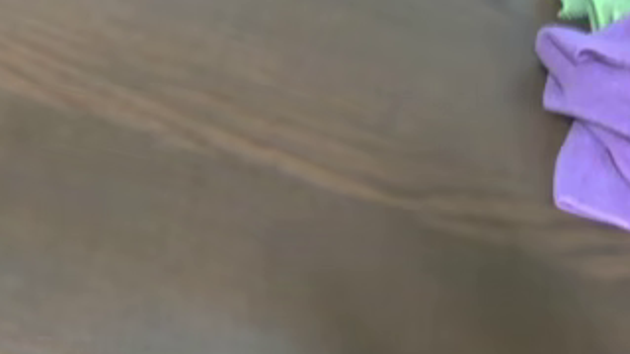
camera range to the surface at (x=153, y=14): 50.2 cm
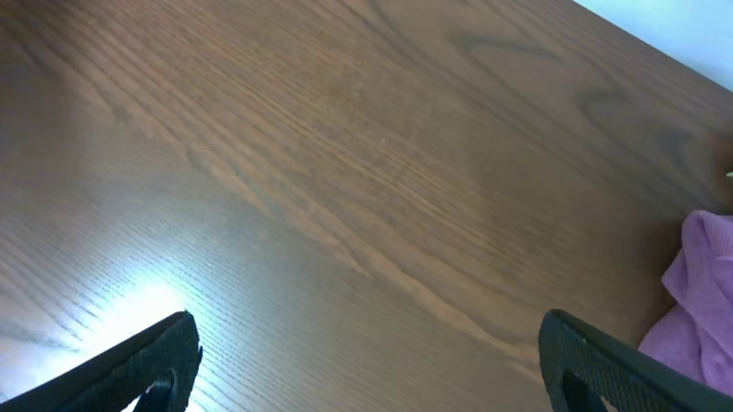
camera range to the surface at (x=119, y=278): 32.6 cm
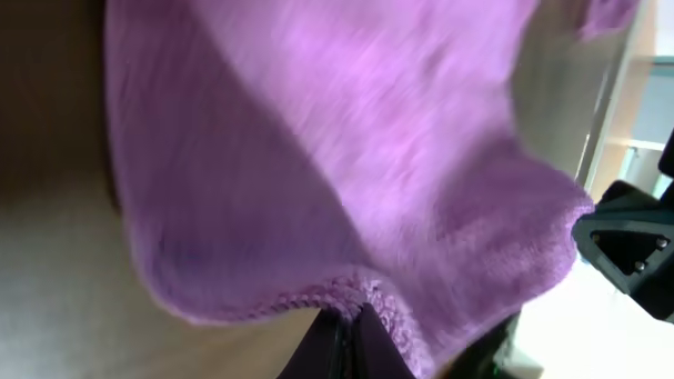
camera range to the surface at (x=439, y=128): 23.6 cm
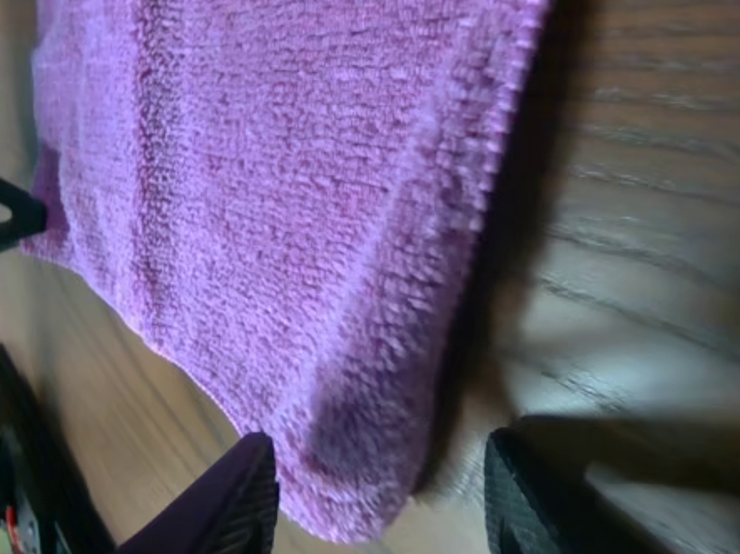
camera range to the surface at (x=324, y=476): 10.2 cm
